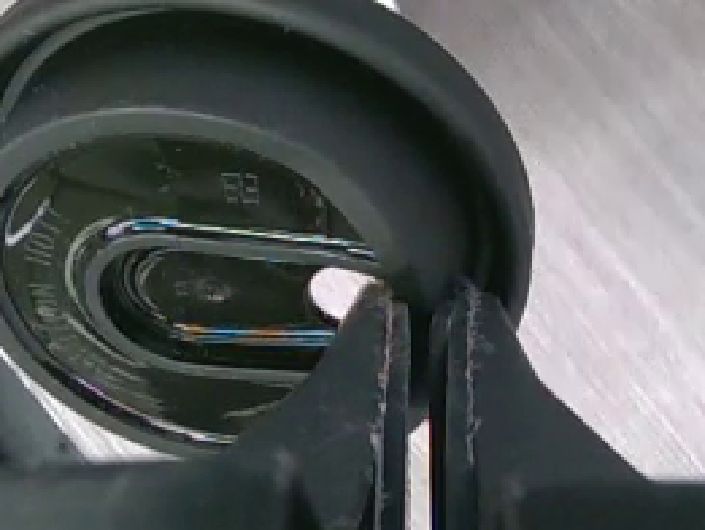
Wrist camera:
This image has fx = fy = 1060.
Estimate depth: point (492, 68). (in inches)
Somewhere near 13.3 inches.
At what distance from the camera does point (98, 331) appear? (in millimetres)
About 156 millimetres from the camera.
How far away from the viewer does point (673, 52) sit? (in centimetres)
Depth: 32.6 centimetres.
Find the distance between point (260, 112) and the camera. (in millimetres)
Approximately 127 millimetres.
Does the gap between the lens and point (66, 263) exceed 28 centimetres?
no
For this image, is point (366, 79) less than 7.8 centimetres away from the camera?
no
